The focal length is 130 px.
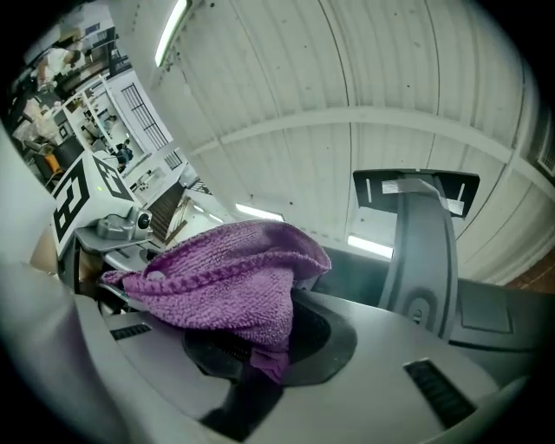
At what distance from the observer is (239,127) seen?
1.57 metres

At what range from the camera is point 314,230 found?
8.068 ft

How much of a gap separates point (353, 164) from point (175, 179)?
612.6 cm

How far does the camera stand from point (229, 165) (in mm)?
2329

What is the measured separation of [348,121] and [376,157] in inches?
18.36

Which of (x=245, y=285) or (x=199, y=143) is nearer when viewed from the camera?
(x=245, y=285)

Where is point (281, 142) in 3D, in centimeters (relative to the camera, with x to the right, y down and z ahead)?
(7.3, -98.3, 144.8)

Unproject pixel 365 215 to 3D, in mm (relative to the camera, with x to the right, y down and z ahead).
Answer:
(1166, -103, 1506)

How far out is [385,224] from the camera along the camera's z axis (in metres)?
1.38

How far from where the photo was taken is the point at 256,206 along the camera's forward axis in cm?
309.2

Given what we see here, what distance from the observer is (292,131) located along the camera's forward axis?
1251 millimetres

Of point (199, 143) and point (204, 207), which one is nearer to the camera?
point (199, 143)

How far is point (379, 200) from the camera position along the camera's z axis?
0.835 feet

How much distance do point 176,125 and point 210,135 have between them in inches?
45.61

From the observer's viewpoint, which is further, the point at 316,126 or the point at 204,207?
the point at 204,207

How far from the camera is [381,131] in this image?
0.77 metres

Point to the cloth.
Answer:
(228,280)

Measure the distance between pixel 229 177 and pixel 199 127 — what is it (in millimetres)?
1186
